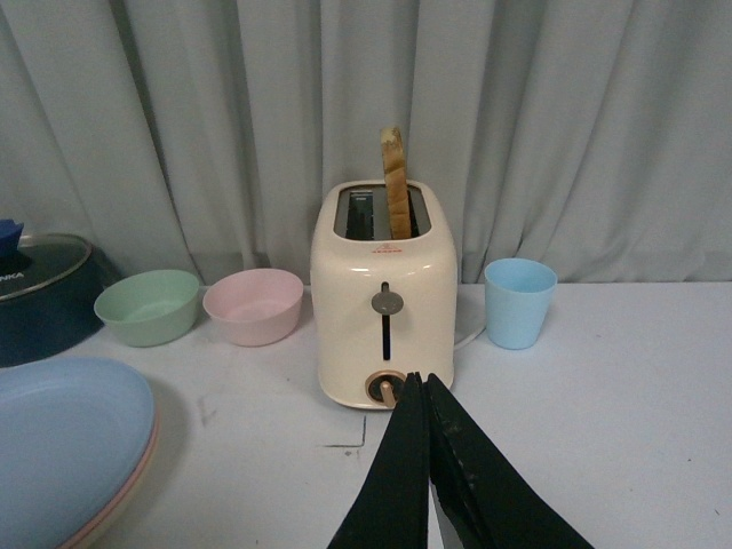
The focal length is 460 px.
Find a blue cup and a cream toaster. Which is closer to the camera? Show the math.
Blue cup: at (519, 309), depth ~ 47.4 cm
Cream toaster: at (384, 292), depth ~ 34.8 cm
Comparison: 34.8 < 47.4
Closer to the camera: cream toaster
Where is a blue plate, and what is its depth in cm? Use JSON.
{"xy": [77, 416], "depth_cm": 42.8}
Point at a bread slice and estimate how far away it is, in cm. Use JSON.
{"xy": [392, 151], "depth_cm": 39.9}
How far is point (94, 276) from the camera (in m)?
0.56
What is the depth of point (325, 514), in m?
0.34
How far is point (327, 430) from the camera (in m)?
0.41
